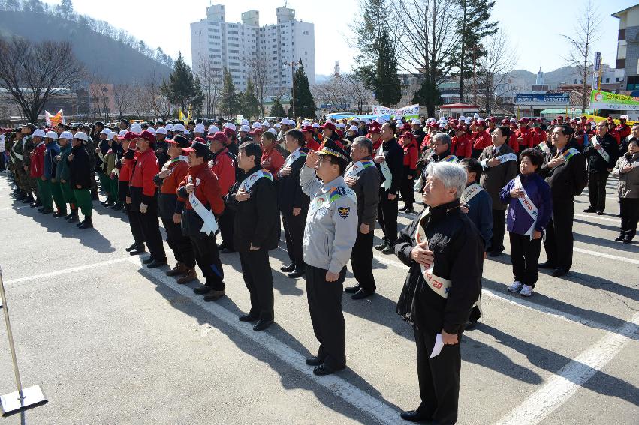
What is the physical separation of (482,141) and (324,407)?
388 inches

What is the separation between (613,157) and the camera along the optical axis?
10992mm

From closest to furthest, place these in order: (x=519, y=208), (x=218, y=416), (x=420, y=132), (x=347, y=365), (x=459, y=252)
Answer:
(x=459, y=252)
(x=218, y=416)
(x=347, y=365)
(x=519, y=208)
(x=420, y=132)

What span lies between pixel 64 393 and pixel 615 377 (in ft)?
15.7

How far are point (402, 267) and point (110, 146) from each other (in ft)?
28.7

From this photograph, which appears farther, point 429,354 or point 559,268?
point 559,268

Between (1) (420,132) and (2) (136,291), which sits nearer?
(2) (136,291)

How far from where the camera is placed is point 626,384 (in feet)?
12.8

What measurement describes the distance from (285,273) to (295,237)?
60 cm

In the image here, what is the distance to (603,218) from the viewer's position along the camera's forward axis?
1020 centimetres

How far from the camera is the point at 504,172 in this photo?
745cm

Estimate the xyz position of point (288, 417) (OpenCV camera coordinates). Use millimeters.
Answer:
(-238, 1592, 3564)

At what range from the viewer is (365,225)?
226 inches

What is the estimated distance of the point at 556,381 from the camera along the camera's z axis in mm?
3975

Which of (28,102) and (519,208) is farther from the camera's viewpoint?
(28,102)

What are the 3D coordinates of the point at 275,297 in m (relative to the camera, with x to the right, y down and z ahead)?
(-0.57, 1.12, 6.00)

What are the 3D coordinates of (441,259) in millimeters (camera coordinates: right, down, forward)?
(763, 297, 2889)

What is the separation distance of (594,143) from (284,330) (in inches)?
379

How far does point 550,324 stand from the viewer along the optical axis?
199 inches

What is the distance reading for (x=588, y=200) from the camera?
485 inches

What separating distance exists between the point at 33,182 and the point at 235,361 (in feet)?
37.8

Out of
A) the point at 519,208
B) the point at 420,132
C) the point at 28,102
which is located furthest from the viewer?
the point at 28,102

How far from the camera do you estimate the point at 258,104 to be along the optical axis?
70438 millimetres
